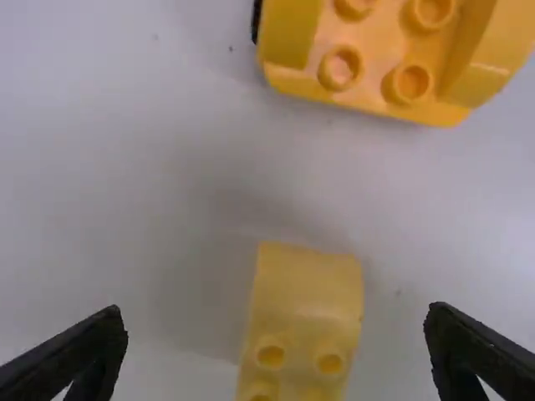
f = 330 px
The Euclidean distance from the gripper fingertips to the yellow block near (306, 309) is 1.5 centimetres.
